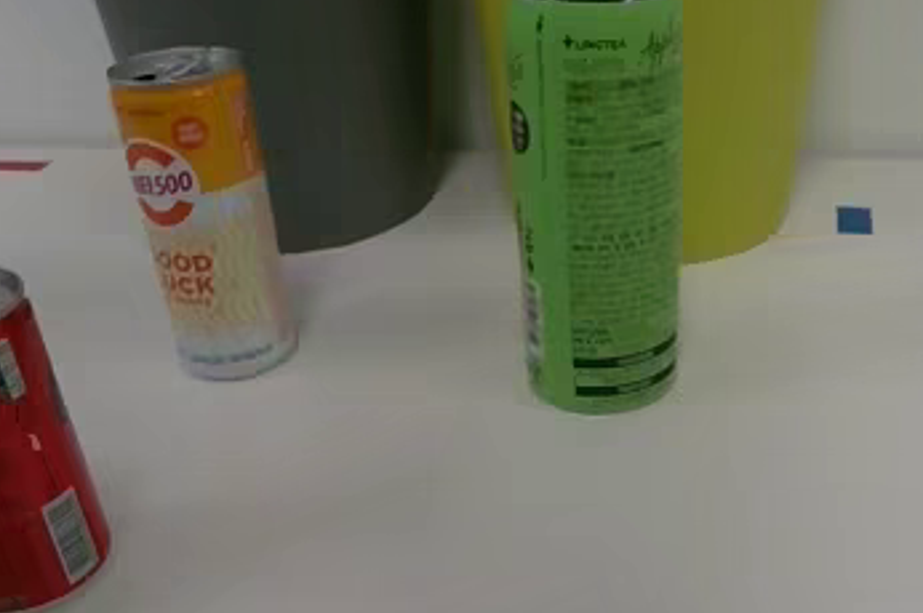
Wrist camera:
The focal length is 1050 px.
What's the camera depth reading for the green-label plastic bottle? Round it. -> 37 cm, roughly.
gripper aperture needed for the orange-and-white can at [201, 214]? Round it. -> The orange-and-white can at [201, 214]: about 5 cm.
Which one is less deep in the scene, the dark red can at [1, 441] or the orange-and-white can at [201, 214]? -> The nearer one is the dark red can.
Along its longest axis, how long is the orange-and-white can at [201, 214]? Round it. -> It measures roughly 14 cm.
